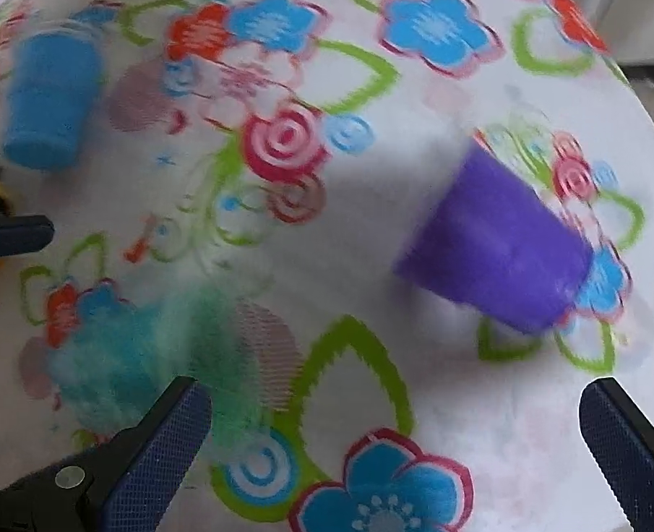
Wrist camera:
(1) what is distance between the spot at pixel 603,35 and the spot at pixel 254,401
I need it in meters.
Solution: About 1.17 m apart.
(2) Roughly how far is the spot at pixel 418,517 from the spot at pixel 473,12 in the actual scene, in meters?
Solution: I'd say 0.31 m.
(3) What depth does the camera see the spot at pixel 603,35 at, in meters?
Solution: 0.86 m from the camera.
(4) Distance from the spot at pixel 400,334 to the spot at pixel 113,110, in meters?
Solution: 0.24 m or so.
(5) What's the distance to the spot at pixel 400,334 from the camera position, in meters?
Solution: Depth: 0.21 m.
